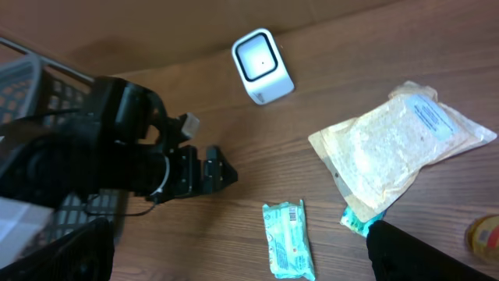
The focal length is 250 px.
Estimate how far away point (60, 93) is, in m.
0.502
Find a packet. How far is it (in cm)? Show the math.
Pixel: (290, 239)
Edges: (268, 245), (308, 239)
Span in pixels = √((308 − 268)² + (245 − 239)²) = 40 px
Actual span ≈ 6.9 cm
Distance = focal length × actual span ÷ span in pixels = 250 × 6.9 ÷ 40 = 43.1 cm
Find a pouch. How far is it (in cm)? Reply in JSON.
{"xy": [394, 152], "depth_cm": 37.5}
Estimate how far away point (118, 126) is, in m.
0.276
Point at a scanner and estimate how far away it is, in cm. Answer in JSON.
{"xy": [261, 66], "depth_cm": 49.3}
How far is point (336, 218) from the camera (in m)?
0.427
